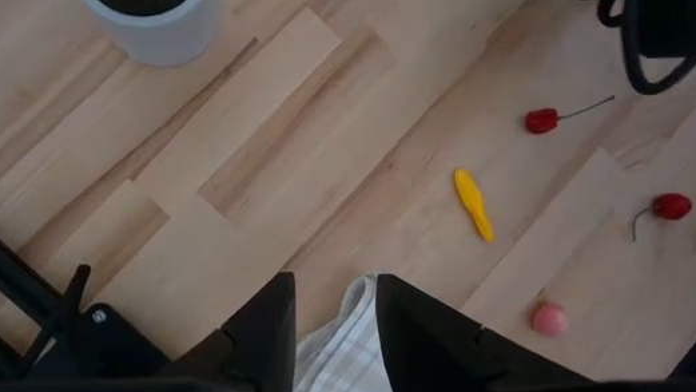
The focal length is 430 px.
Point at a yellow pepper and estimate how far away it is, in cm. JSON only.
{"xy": [468, 189], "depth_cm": 37.4}
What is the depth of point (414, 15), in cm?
37.7
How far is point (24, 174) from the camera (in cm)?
33.8
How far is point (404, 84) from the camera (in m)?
0.375
